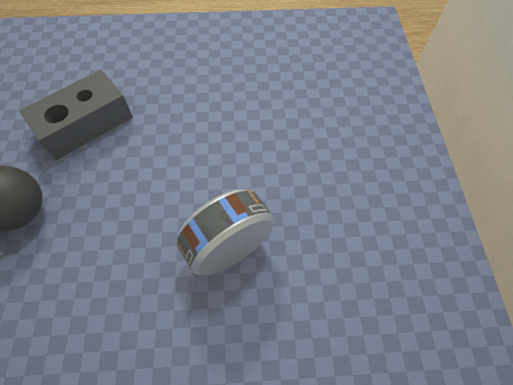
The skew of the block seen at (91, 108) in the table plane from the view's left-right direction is 39 degrees.
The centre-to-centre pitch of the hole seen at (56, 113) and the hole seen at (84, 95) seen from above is 3.6 cm.
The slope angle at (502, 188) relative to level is 90 degrees.
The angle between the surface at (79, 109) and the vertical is 90 degrees.
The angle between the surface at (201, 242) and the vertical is 53 degrees.
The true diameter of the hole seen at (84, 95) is 1.8 cm.
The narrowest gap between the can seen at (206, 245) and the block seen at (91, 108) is 18.4 cm.
